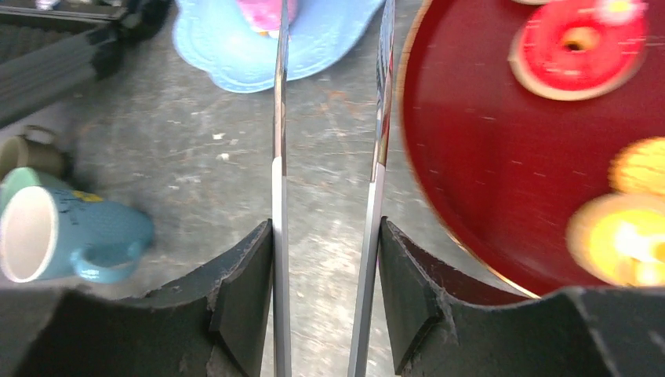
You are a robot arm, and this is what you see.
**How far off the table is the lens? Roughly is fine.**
27 centimetres

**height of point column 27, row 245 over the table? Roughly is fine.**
9 centimetres

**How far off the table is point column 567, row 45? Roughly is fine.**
3 centimetres

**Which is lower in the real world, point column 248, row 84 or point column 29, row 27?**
Point column 248, row 84

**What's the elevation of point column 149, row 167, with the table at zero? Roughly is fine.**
0 centimetres

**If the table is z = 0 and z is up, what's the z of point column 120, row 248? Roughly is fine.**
4 centimetres

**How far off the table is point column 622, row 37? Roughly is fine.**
4 centimetres

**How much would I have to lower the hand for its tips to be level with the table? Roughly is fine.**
13 centimetres

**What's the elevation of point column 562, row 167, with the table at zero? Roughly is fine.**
0 centimetres

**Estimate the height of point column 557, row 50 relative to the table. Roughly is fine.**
3 centimetres

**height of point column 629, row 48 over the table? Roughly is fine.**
4 centimetres

